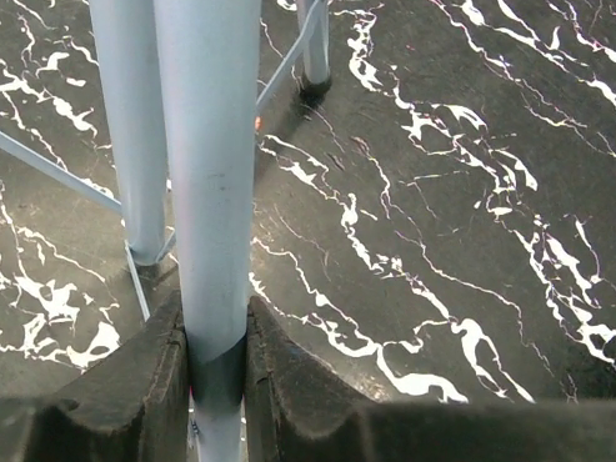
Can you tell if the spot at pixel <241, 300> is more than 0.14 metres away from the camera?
Nope
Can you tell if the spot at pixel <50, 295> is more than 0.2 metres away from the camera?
Yep
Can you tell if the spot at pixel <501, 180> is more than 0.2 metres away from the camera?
Yep
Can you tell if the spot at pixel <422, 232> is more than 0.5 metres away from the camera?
Nope
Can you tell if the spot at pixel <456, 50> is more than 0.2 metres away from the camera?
Yep
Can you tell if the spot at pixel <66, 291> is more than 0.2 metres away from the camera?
Yep
